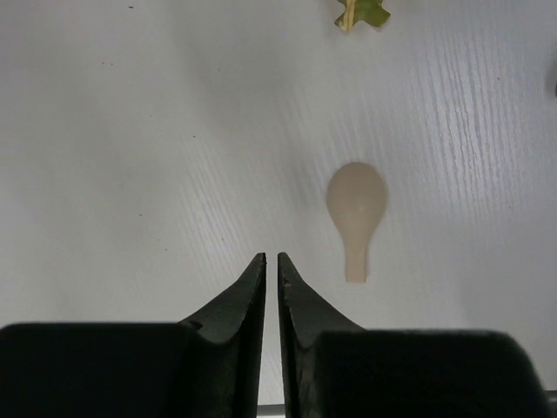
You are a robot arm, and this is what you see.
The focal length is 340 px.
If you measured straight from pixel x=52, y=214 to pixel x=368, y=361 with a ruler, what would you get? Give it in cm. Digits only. 29.7
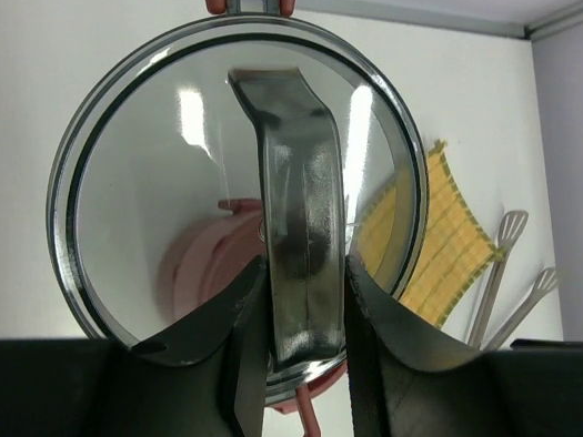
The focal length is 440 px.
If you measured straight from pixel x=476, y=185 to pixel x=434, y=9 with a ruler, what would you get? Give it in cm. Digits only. 27.6
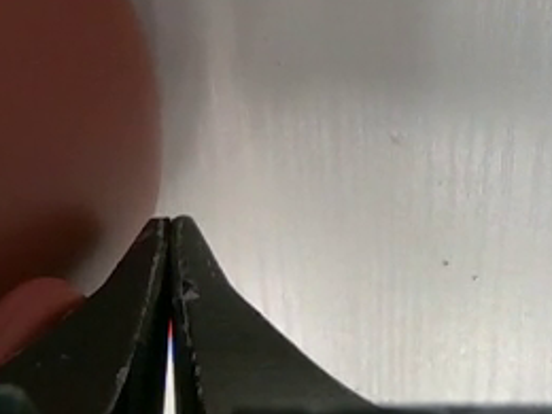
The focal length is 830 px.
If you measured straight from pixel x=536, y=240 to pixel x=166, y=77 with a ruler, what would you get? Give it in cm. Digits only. 8.2
